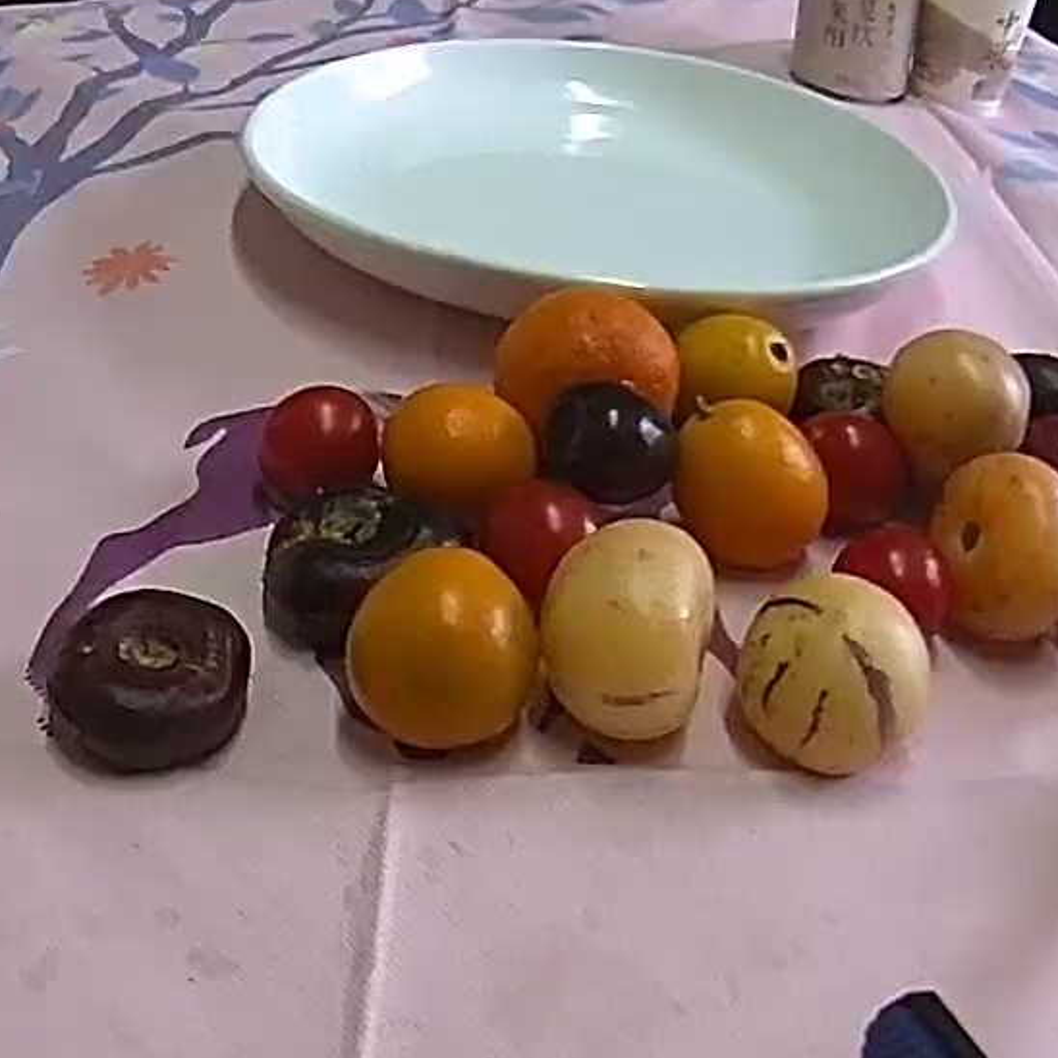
- Ignoring the half of the frame that the dark fruit at (145, 690) is missing from, which half remains to look at, right or left?
= left
- Which way, left or right in the image, would the small red tomato at (315, 446) be shoved if the dark fruit at (145, 690) were pushed straight into it?
= right
